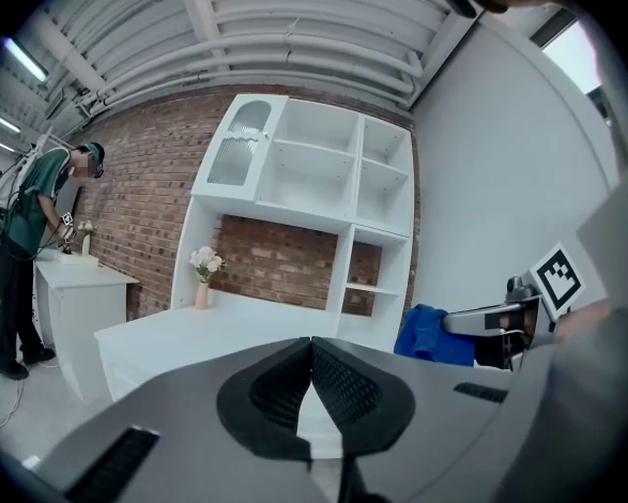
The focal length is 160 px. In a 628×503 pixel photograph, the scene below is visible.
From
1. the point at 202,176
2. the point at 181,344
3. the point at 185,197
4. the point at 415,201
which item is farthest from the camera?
the point at 415,201

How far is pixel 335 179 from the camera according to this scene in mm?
897

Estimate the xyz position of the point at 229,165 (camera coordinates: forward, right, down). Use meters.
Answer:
(0.618, -0.368, -0.382)

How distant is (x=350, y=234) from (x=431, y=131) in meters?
1.197

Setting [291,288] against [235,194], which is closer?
[235,194]

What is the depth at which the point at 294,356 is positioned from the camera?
0.280ft

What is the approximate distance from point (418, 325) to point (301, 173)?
0.922 metres

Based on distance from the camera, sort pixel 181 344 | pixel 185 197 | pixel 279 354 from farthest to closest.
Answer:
pixel 185 197 > pixel 181 344 > pixel 279 354

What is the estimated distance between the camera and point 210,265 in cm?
60.4

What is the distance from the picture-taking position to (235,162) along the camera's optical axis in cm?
62.2

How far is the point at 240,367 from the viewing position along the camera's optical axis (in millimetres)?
63

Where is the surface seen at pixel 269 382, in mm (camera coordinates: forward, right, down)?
(62, -21, 62)

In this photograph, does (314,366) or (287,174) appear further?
(287,174)

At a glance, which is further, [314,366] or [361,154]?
[361,154]

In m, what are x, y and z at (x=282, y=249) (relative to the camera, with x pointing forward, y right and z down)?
(0.919, -0.178, -0.009)

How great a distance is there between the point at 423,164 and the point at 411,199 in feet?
2.229

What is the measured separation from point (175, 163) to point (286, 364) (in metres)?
1.472

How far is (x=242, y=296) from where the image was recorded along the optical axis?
31.20 inches

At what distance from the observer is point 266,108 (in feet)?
2.156

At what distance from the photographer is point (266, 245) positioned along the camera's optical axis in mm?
911

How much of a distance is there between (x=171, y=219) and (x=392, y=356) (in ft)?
4.232

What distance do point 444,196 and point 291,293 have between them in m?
1.120

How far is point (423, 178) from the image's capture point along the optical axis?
3.438ft
